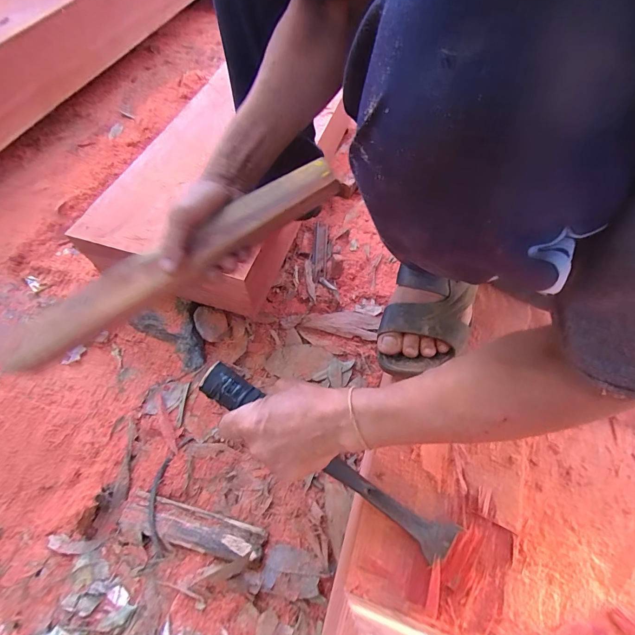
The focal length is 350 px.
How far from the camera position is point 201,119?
30.66 inches

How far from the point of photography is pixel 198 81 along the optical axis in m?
1.016

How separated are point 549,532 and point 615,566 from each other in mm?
61

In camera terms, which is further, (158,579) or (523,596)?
(158,579)

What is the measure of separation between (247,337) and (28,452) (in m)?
0.403

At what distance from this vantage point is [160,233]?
2.037ft

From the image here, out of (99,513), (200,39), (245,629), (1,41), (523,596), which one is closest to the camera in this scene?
(523,596)

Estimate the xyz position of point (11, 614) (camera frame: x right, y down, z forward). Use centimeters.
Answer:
(-42.1, 40.8, 49.1)

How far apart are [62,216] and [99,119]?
0.335 meters

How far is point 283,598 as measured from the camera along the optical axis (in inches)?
20.01

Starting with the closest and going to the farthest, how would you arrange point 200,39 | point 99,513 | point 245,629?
point 245,629, point 99,513, point 200,39

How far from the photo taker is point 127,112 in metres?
0.947

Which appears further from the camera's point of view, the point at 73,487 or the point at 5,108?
the point at 5,108

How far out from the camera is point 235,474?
1.988ft

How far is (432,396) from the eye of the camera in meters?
0.297

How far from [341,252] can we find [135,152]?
584 millimetres

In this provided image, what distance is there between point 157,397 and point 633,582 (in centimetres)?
67.1

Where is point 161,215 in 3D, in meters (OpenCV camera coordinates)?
(-0.287, -0.189, 0.637)

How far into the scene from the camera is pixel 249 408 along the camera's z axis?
339mm

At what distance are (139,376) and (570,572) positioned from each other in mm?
675

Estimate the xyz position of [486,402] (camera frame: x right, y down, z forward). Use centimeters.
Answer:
(12.8, 6.4, 27.2)

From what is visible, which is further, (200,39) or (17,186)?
(200,39)

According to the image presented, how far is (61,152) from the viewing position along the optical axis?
2.722 feet
